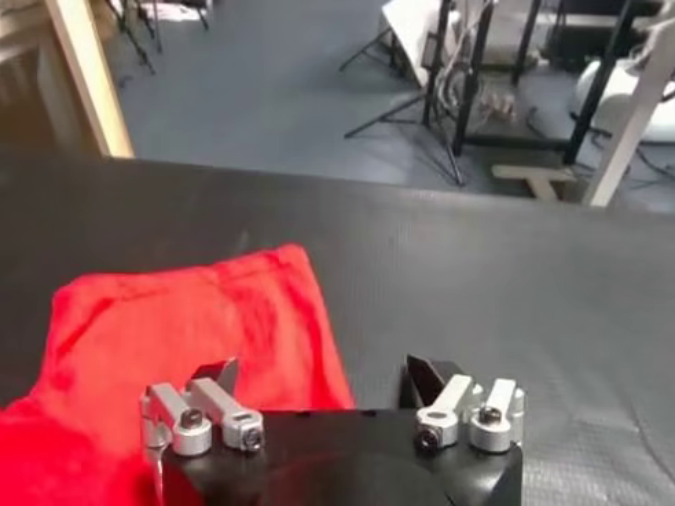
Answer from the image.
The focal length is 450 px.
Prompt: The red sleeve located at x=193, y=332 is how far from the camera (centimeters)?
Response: About 23.1 cm from the camera.

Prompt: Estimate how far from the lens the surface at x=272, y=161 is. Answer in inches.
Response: The camera is 79.9 in from the surface at x=272, y=161.

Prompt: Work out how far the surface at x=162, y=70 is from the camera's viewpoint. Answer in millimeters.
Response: The camera is 2904 mm from the surface at x=162, y=70.

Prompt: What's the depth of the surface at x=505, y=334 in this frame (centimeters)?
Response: Estimated at 24.5 cm.

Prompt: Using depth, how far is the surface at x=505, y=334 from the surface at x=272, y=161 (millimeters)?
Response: 1880 mm

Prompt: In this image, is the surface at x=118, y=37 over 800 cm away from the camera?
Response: Nope.

